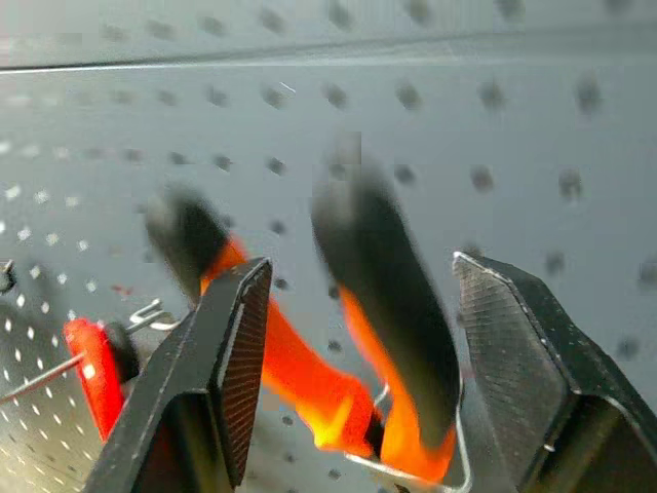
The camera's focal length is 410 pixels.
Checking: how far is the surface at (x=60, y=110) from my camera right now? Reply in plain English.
18.9 centimeters, roughly.
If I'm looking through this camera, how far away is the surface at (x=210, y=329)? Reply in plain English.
About 6.9 centimeters.
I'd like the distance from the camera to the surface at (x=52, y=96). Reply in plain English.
Depth: 18.8 centimeters.
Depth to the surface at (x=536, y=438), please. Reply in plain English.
Close to 6.6 centimeters.
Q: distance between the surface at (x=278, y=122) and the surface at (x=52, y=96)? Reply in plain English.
approx 12.2 centimeters
